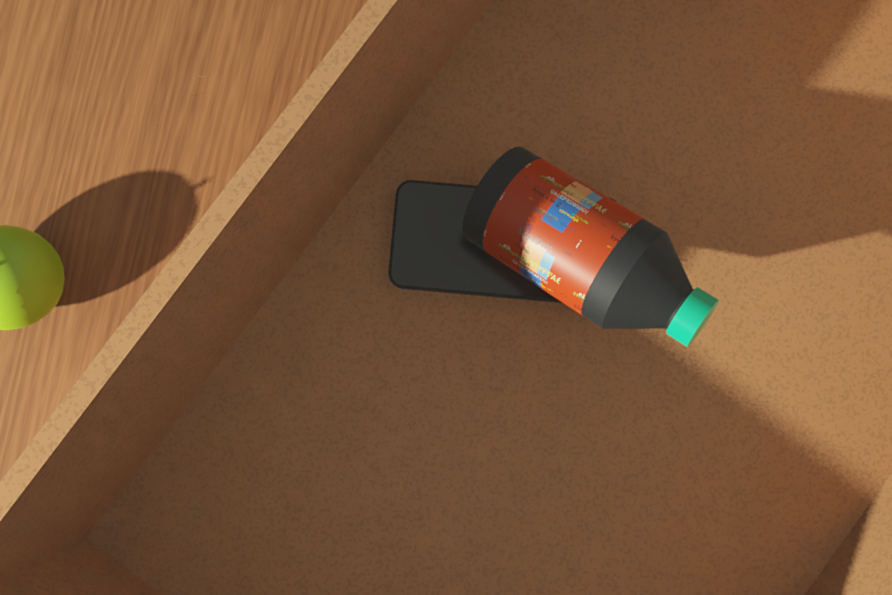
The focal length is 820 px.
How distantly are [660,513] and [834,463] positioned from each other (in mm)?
114

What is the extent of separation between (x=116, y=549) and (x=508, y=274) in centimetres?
29.9

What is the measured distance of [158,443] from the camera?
514 millimetres

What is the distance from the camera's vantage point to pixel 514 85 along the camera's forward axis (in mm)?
524

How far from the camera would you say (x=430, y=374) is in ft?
1.693

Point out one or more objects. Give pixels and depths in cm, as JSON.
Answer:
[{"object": "bottle", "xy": [583, 248], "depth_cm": 43.0}]

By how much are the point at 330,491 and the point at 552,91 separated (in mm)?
290

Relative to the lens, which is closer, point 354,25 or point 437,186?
point 354,25

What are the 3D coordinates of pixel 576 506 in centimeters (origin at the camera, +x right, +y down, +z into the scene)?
(8.2, 13.1, 51.2)

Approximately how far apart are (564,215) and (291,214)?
145mm

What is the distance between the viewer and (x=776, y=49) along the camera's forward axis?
52.5 centimetres

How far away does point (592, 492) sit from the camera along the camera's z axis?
51.3 centimetres

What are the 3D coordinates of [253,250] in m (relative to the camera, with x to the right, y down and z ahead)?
(-0.098, -0.024, 0.416)

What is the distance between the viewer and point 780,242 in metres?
0.519

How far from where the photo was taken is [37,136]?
1.725ft

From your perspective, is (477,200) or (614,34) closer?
(477,200)

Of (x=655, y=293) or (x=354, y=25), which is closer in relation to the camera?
(x=354, y=25)

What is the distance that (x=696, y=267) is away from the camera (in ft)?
1.702
